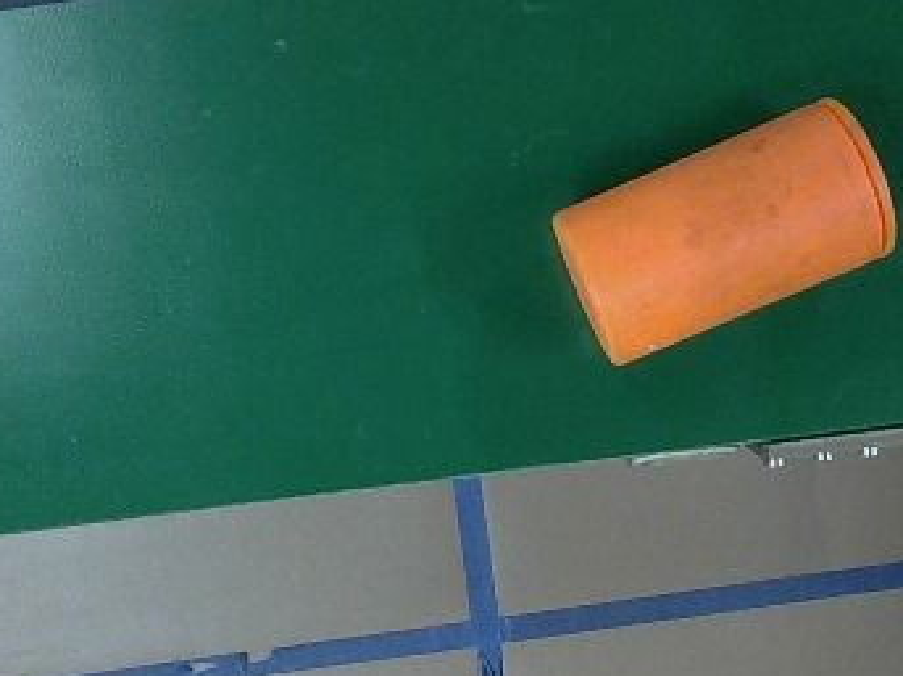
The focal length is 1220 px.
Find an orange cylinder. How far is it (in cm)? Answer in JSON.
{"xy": [725, 232], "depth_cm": 32.9}
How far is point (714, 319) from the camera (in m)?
0.340
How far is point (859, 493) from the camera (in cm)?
44.2
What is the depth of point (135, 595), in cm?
44.4
